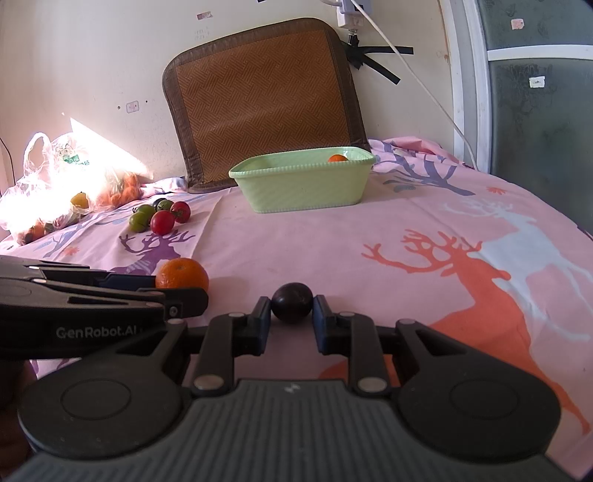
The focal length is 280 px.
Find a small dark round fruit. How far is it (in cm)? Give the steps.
Pixel: (293, 298)
Edge pixels: (292, 283), (292, 323)
Size in pixels = 323 - 283 = 40 px
True size: about 2.1 cm
Distance from the camera = focal length * true size / size in pixels = 280 * 2.1 / 40 = 14.7 cm
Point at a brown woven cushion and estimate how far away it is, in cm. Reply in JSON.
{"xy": [274, 87], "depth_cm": 50.0}
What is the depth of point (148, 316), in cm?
9.6
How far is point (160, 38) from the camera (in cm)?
44.4
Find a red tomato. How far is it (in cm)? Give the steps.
Pixel: (163, 220)
Edge pixels: (160, 235), (163, 210)
Size in pixels = sqrt((163 - 160)^2 + (235 - 210)^2) = 25 px
True size: about 2.9 cm
Distance from the camera = focal length * true size / size in pixels = 280 * 2.9 / 25 = 32.5 cm
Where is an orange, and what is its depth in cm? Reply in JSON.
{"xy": [182, 271], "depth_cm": 17.3}
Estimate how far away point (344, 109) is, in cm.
51.8
